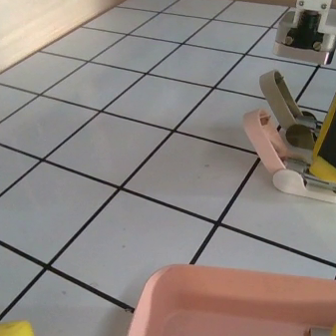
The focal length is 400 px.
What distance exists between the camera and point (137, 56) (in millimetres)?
583

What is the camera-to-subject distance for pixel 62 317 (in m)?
0.271

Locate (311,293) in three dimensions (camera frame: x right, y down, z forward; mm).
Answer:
(87, 76, 232)

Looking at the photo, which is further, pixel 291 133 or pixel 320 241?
pixel 291 133

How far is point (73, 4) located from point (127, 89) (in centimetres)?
25.9

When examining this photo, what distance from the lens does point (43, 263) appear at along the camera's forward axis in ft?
1.015

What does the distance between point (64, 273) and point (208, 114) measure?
0.241 meters

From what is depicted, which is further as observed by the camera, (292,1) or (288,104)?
(292,1)

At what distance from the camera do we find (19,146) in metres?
0.436

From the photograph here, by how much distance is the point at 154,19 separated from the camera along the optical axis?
2.253ft

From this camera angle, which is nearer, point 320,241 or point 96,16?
point 320,241

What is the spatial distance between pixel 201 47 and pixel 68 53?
20.2 centimetres

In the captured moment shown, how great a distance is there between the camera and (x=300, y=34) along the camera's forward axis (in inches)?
10.44

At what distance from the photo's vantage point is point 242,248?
30.3cm

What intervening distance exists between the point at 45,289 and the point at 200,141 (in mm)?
213

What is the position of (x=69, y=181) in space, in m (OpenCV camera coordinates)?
(-0.095, 0.014, 0.383)

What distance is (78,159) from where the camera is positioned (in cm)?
41.0
